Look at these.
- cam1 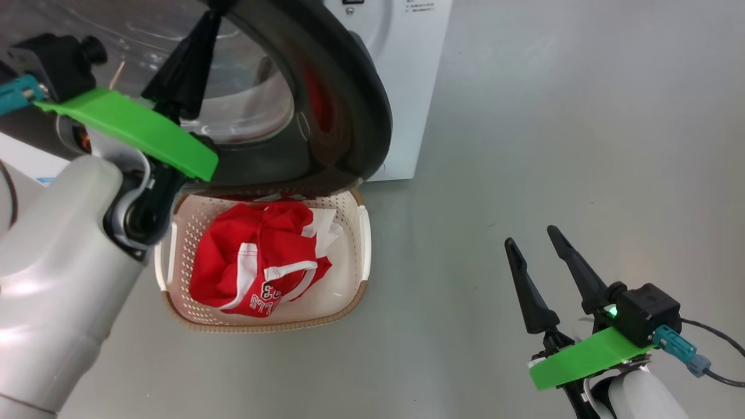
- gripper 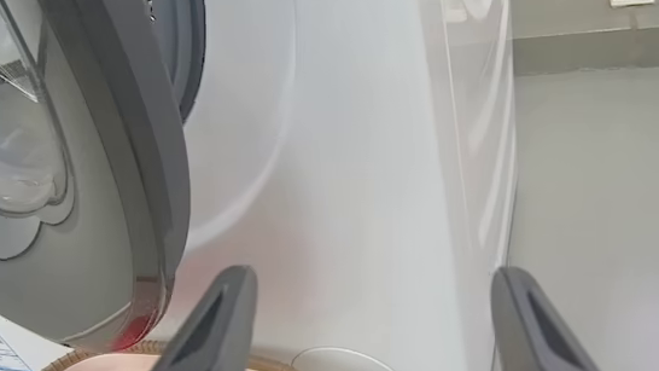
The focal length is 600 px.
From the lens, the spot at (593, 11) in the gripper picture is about 119 cm away.
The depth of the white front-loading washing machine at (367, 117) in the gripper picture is 36 cm.
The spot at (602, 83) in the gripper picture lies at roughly 109 cm from the camera.
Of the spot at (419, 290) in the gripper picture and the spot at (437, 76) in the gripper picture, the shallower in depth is the spot at (437, 76) in the gripper picture.
